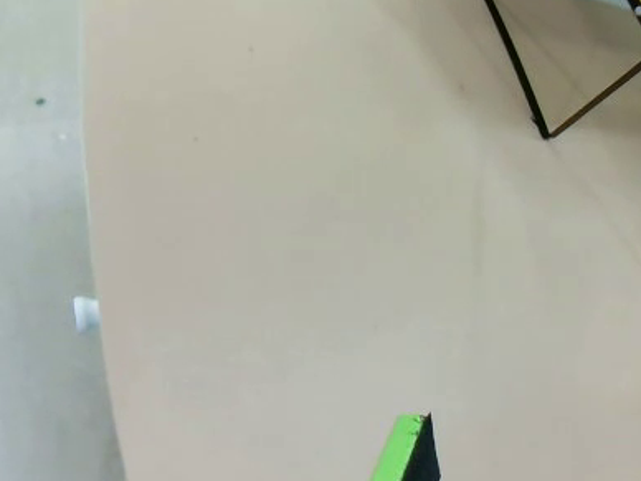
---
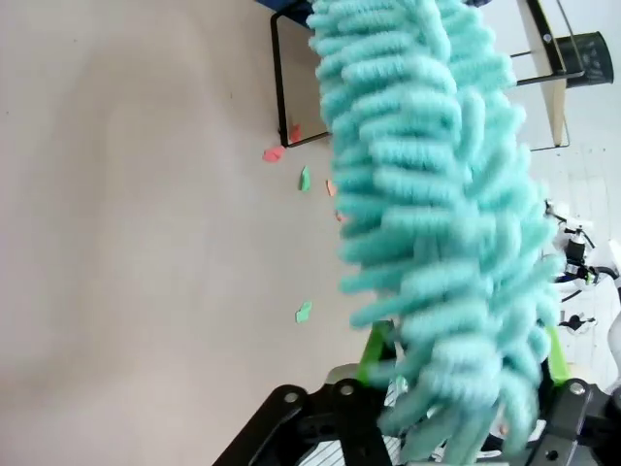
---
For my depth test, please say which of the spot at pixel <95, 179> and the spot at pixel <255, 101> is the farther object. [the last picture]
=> The spot at pixel <255, 101> is further.
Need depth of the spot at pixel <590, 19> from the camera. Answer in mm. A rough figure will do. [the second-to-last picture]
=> Roughly 732 mm from the viewpoint.
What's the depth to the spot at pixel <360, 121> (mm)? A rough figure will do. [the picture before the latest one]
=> I'd say 516 mm.
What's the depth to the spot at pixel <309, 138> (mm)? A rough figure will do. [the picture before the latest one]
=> Somewhere near 489 mm.
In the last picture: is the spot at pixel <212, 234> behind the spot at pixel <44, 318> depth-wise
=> Yes.
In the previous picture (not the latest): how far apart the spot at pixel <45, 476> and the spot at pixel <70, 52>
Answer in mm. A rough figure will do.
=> Approximately 926 mm.
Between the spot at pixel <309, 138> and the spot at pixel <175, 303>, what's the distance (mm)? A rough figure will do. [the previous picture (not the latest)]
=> They're about 183 mm apart.
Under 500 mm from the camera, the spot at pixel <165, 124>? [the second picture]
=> Yes.
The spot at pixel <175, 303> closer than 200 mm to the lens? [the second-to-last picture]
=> No.
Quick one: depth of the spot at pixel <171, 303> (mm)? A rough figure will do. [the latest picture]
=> I'd say 336 mm.
